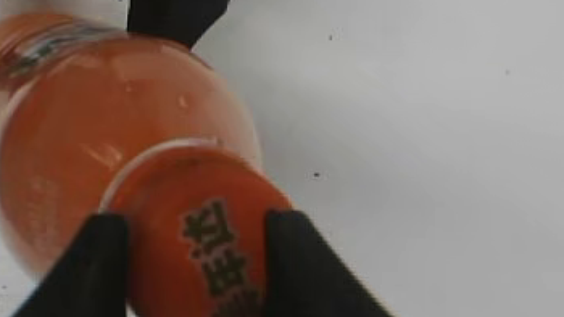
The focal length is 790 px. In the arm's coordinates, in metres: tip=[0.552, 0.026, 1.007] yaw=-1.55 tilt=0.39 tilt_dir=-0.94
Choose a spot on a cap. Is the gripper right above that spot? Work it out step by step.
Cap: at (202, 272)
Spot straight below the gripper: (197, 279)
Gap right in the image: about -0.001 m
Gap up in the image: about 0.003 m
Image right, in the arm's axes = (cos(yaw), sin(yaw)) = (cos(-1.55), sin(-1.55)) = (0.021, -1.000)
Image up, in the arm's axes = (-sin(yaw), cos(yaw)) = (1.000, 0.021)
Move = gap right * image right + gap up * image up = -0.001 * (0.021, -1.000) + 0.003 * (1.000, 0.021) = (0.003, 0.001) m
New position = tip + move = (0.552, 0.026) + (0.003, 0.001) = (0.555, 0.027) m
Length of the move = sqrt(0.003^2 + 0.001^2) = 0.003 m
Lined up (within 0.02 m)? 0.003 < 0.02, so yes
